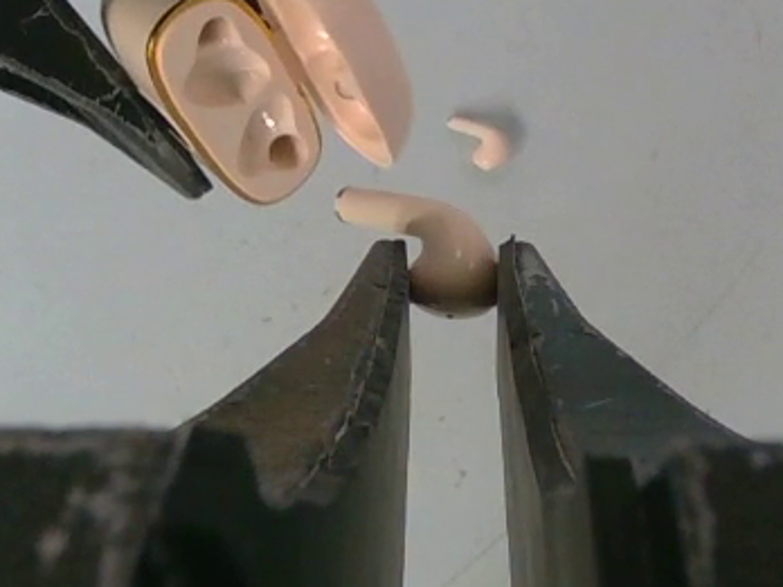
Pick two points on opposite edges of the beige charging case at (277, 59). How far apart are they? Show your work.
Physical size: about 4.4 cm
Edges: (150, 101), (386, 25)
Size in the image = sqrt((386 - 150)^2 + (101 - 25)^2) = 248 px
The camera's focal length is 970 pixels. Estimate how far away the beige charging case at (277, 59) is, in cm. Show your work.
Depth = focal length * physical size / size in the image = 970 * 4.4 / 248 = 17.2 cm
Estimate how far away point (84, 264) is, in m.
0.417
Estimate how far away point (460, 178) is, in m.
0.442
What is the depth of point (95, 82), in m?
0.177
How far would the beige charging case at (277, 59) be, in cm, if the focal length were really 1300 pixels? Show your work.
Depth = focal length * physical size / size in the image = 1300 * 4.4 / 248 = 23.1 cm
